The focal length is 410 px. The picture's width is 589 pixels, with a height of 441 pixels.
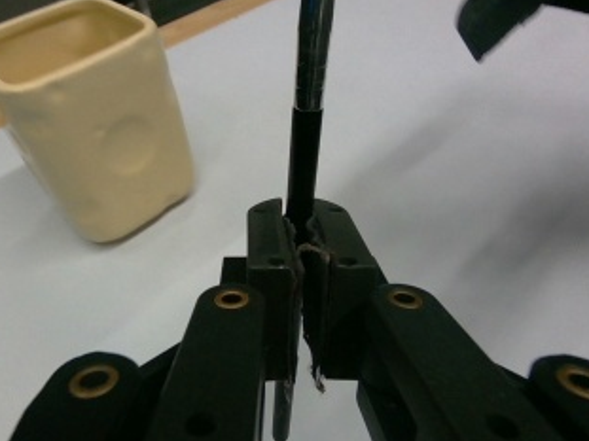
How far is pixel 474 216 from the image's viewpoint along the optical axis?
255 mm

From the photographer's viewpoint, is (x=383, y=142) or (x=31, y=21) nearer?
(x=31, y=21)

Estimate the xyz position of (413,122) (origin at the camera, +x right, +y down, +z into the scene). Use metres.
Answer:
(0.088, -0.074, 0.318)

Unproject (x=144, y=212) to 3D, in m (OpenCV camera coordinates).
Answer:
(-0.091, -0.005, 0.241)

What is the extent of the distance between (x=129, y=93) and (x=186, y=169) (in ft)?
0.215

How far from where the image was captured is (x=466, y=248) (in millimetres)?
240

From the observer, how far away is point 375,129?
12.34 inches

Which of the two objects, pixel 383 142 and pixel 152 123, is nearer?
pixel 152 123

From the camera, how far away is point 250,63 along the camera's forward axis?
0.387 meters

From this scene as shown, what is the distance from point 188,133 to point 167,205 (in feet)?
0.287

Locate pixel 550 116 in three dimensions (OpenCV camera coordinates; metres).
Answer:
(0.185, -0.076, 0.317)

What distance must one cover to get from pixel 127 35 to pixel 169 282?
0.458ft

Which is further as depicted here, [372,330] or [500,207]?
[500,207]

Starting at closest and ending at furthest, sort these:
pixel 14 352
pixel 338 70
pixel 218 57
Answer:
1. pixel 14 352
2. pixel 338 70
3. pixel 218 57

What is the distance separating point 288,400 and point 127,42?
168 mm

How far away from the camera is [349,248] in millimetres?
84

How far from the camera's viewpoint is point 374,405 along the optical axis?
0.076 meters

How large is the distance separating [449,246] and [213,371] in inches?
8.26

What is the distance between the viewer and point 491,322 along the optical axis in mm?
210

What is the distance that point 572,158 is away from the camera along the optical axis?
0.941 ft

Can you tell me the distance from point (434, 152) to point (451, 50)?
0.489 feet

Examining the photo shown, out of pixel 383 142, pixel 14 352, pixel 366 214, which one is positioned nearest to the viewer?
pixel 14 352

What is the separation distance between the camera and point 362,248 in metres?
0.085
